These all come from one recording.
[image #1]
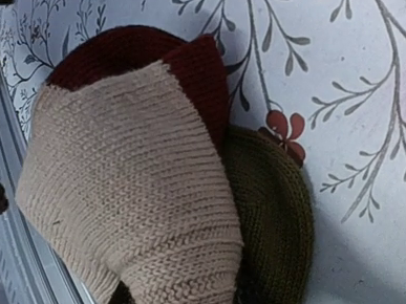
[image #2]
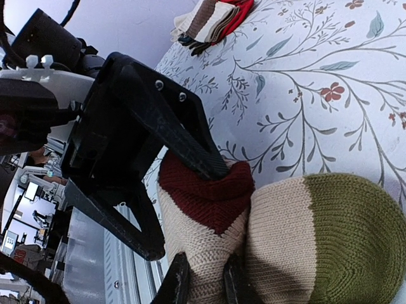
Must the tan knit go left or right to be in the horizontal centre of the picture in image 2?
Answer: left
